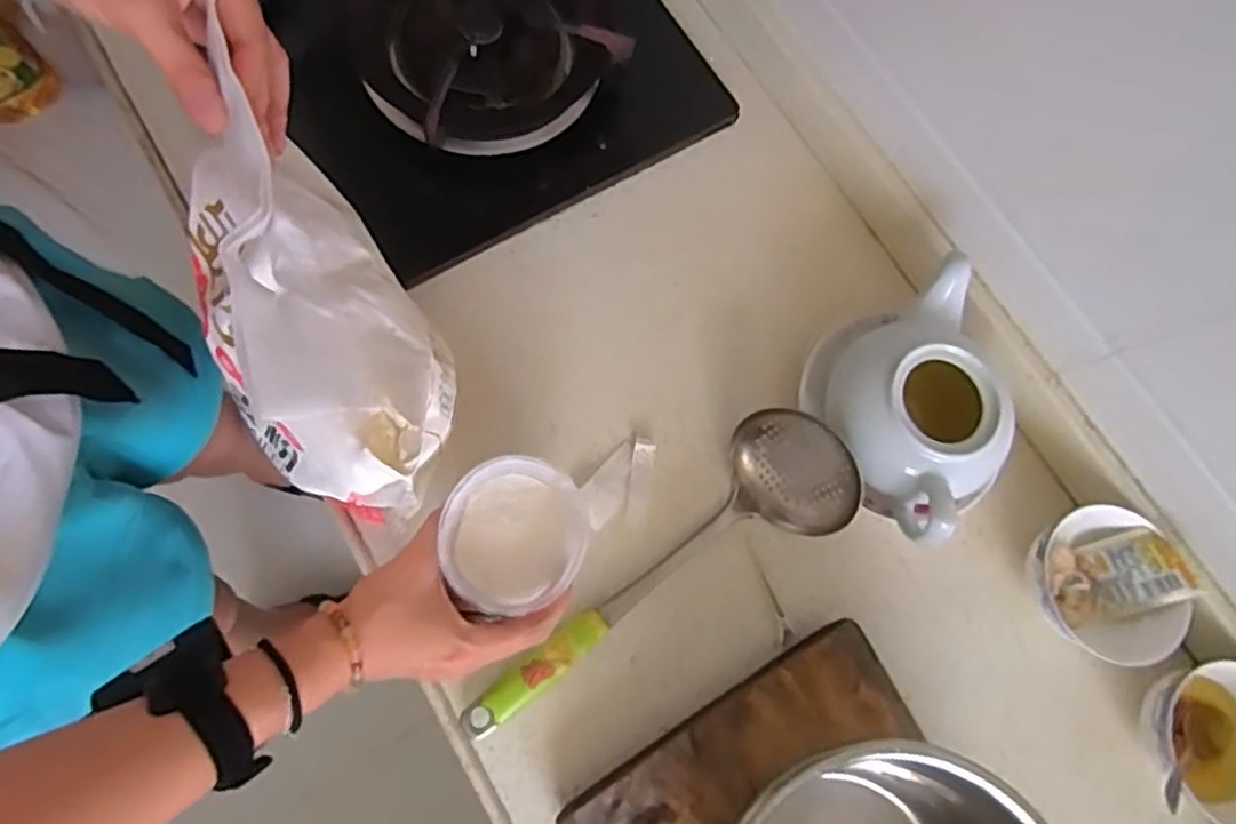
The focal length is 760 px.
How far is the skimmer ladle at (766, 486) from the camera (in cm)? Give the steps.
Endpoints: (462, 715), (861, 485)
Real size ≈ 34.5 cm
Apparent size = √((861 − 462)² + (715 − 485)²) = 461 px
Depth = focal length × real size / apparent size = 760 × 34.5 / 461 = 56.9 cm
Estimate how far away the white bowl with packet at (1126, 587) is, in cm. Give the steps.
Endpoints: (1032, 580), (1198, 580)
Real size ≈ 13.1 cm
Apparent size = 1198 − 1032 = 166 px
Depth = focal length × real size / apparent size = 760 × 13.1 / 166 = 60.0 cm
